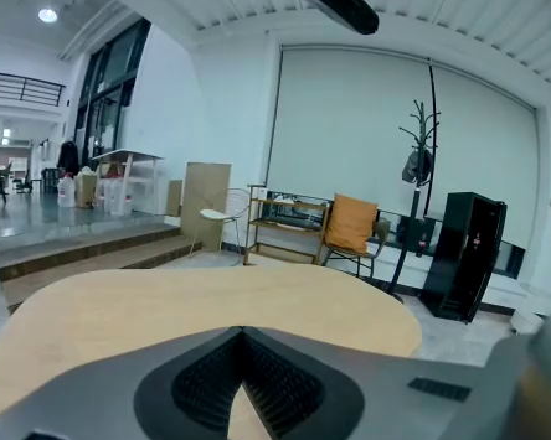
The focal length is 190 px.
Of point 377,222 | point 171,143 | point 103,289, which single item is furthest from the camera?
point 171,143

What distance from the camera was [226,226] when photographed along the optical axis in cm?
214.9

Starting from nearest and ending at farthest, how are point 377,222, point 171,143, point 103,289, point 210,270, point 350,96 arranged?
point 103,289, point 210,270, point 377,222, point 350,96, point 171,143

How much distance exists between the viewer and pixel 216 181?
2.089 m

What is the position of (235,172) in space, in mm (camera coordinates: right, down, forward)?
(-441, -536, 2051)

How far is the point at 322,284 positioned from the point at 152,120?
3072 mm

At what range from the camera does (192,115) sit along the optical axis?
2.106 metres

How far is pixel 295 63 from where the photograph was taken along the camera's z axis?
1974 millimetres

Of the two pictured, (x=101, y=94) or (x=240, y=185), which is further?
(x=101, y=94)

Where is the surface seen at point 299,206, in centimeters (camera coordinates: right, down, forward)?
(21.1, -11.9, 164.6)

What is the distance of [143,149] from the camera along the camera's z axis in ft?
7.644

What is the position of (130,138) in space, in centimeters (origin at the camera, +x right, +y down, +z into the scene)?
(-226.1, -139.4, 237.6)

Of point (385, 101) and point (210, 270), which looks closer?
point (210, 270)

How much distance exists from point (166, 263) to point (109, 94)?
4548 mm

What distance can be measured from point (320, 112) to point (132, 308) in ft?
7.628

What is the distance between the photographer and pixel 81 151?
10.771 ft

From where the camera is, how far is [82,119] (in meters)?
3.231

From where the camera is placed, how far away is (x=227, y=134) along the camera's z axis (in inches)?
79.95

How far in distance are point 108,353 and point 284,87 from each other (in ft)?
8.562

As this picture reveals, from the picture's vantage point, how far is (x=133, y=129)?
7.723ft

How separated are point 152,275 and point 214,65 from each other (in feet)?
8.829

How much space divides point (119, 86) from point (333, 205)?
15.614ft

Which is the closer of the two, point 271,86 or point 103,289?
point 103,289
